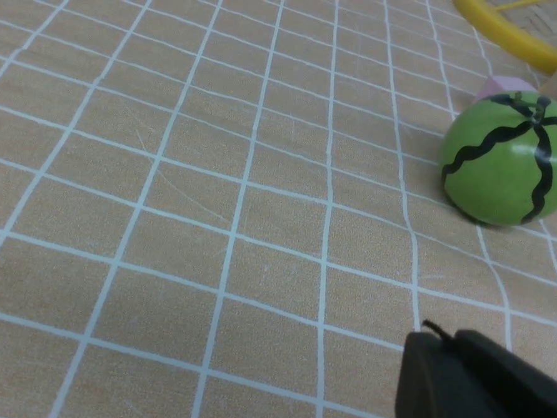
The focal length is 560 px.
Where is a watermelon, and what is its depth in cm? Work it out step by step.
Position in the image: (513, 152)
Edge pixels: (493, 95), (532, 220)
Span in the image = √((532 - 493)² + (220 - 95)²) = 131 px
Physical span ≈ 7.2 cm
Distance from the camera = focal length · physical span / span in the image = 560 · 7.2 / 131 = 30.8 cm
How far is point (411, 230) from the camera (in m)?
0.315
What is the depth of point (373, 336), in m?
0.255
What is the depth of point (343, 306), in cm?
26.2
